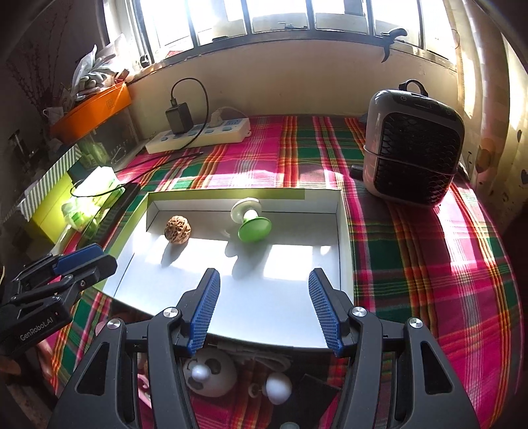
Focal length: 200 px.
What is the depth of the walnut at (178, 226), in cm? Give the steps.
Physical size ≈ 3.0 cm
Endpoints: (174, 243), (181, 216)
Size in the image = √((181 − 174)² + (243 − 216)²) = 28 px
Distance from the camera = focal length × physical size ÷ size in the image = 200 × 3.0 ÷ 28 = 21.4 cm
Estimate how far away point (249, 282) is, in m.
0.178
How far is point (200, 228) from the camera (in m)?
0.230
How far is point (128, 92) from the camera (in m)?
0.414
